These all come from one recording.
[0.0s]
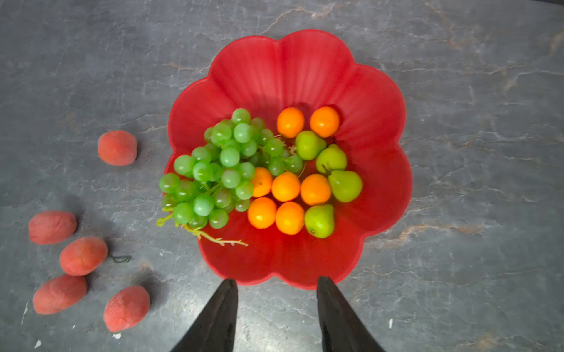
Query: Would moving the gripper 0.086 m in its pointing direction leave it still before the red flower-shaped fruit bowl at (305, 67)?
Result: Yes
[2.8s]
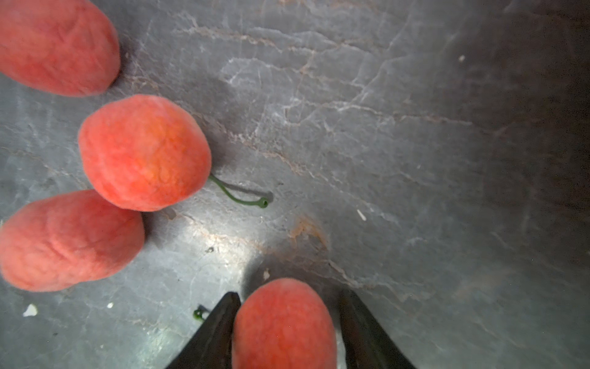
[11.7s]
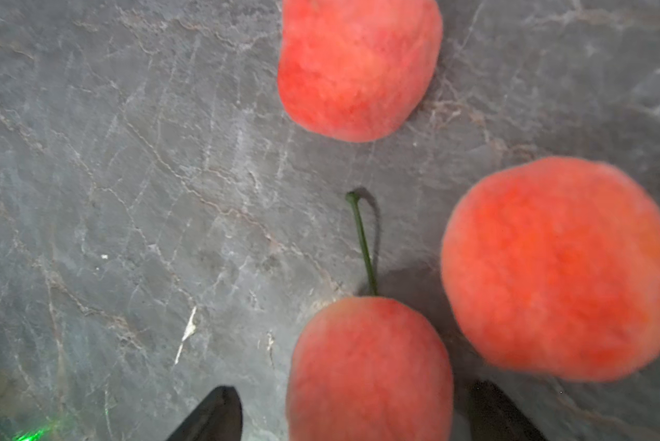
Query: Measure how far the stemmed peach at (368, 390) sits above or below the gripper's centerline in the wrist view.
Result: Up: 0.023 m
